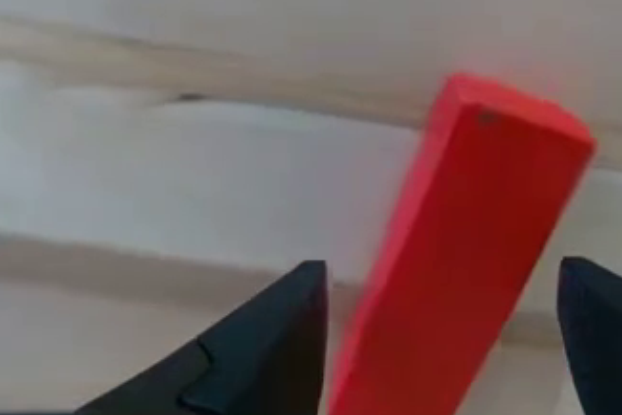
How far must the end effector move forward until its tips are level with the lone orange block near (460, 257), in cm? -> 0.6 centimetres in the pointing direction.
